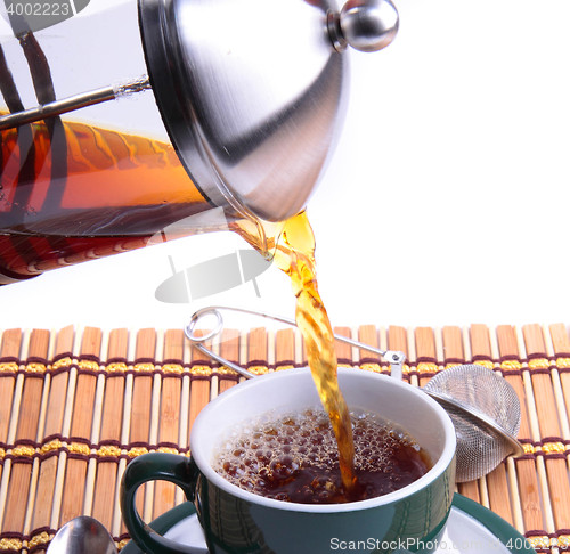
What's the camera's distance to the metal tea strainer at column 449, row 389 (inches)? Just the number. 18.9
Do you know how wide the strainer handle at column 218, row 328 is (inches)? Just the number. 1.0
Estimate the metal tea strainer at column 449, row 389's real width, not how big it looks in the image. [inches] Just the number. 1.8
